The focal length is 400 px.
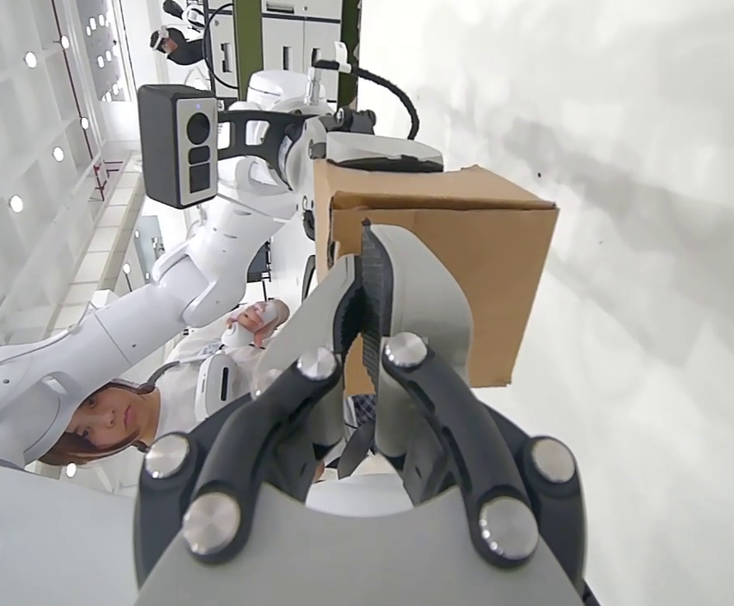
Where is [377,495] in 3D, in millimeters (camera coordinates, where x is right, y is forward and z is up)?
(11, 500, -230)

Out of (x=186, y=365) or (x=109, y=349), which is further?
(x=186, y=365)

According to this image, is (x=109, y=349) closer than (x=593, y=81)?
No

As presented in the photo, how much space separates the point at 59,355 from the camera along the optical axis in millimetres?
460

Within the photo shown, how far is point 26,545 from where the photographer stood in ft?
1.070

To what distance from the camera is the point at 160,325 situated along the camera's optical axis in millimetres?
492

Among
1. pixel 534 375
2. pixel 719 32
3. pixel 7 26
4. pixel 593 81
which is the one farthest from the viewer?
pixel 7 26

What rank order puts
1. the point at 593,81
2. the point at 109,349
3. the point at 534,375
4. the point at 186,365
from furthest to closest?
the point at 186,365 > the point at 109,349 > the point at 534,375 > the point at 593,81

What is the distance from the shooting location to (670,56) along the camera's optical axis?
162 mm

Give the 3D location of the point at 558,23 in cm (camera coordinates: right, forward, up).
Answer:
(12.2, 21.9, 17.8)

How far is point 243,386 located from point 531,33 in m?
0.794

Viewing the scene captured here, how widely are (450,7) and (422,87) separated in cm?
8.9

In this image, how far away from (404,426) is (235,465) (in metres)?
0.036

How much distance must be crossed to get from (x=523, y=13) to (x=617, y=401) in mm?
270

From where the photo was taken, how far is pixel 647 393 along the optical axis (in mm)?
221

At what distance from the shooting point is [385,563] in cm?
5.9

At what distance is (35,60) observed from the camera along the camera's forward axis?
15.441ft

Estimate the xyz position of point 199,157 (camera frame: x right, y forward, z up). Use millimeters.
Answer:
(-99, 221, 85)

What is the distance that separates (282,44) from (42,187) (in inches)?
214.97

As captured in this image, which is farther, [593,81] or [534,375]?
[534,375]

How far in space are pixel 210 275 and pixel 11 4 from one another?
22.520 feet

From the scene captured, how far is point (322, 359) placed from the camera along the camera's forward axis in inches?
3.39

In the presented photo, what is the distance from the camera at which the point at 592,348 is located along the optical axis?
0.255m
